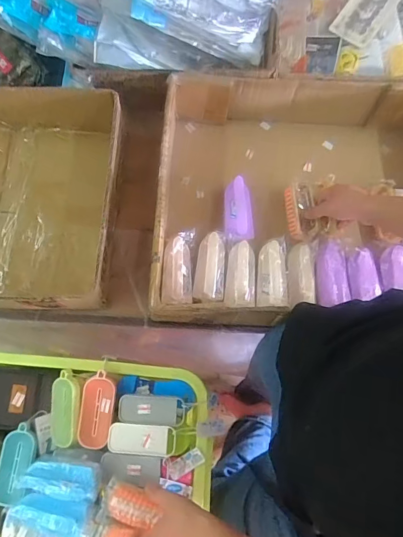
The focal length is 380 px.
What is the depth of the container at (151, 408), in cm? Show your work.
Edges: (118, 407), (183, 411)
Real size ≈ 12.0 cm
Apparent size = √((183 − 118)² + (411 − 407)²) = 65 px
Depth = focal length × real size ÷ apparent size = 380 × 12.0 ÷ 65 = 70.2 cm
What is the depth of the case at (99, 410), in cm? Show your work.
Edges: (102, 369), (92, 450)
Real size ≈ 15.1 cm
Apparent size = √((102 − 92)² + (450 − 369)²) = 82 px
Depth = focal length × real size ÷ apparent size = 380 × 15.1 ÷ 82 = 70.0 cm
